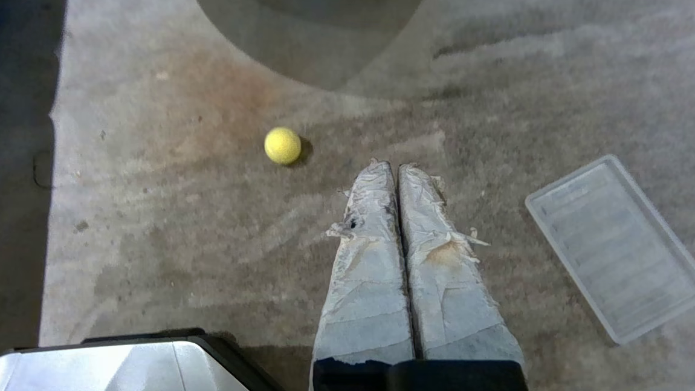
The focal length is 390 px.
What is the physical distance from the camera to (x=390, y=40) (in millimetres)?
798

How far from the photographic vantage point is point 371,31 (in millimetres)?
810

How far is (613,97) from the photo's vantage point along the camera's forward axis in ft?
2.32

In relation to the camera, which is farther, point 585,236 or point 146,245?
point 146,245

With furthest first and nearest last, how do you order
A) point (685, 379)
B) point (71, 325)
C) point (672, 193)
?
1. point (71, 325)
2. point (672, 193)
3. point (685, 379)

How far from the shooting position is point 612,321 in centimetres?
60.1

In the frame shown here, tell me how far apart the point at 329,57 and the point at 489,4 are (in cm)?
34.7

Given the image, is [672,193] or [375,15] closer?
[672,193]

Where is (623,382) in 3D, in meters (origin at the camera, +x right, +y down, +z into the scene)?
(0.422, 0.287, 0.576)

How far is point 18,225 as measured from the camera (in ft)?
2.58

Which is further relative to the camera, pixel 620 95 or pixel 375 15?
pixel 375 15

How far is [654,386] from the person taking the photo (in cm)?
56.7

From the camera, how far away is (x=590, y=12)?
2.501 ft

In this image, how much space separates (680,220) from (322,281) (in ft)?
2.01

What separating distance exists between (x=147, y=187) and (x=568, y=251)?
77.9 cm

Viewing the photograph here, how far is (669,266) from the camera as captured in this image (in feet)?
2.00

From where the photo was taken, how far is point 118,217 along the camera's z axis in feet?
2.51

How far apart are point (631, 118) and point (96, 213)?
40.22 inches

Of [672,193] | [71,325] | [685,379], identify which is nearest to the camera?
[685,379]

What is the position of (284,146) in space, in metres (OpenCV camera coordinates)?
(-0.112, -0.086, 0.705)

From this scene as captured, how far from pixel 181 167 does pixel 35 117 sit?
0.36 metres

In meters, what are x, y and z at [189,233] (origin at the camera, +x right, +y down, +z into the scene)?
(-0.294, 0.072, 0.736)

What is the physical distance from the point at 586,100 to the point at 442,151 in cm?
28.7
